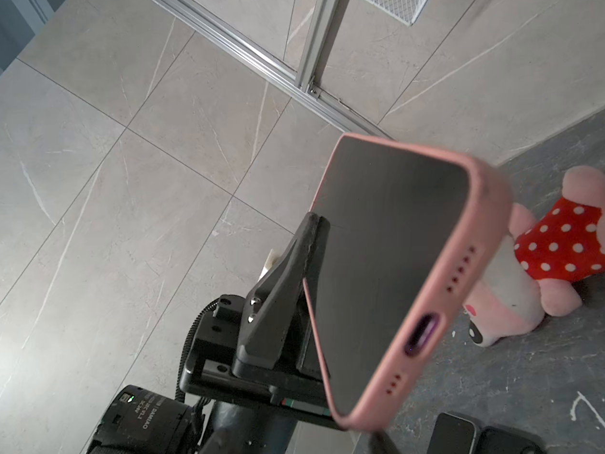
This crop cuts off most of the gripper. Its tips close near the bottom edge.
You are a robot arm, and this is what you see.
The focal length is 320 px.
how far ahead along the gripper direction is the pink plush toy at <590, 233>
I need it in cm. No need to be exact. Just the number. 22
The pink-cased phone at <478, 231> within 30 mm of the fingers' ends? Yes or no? no
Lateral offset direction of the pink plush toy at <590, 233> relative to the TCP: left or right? right
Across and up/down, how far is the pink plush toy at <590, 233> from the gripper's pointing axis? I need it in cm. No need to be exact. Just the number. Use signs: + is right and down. 27, 3
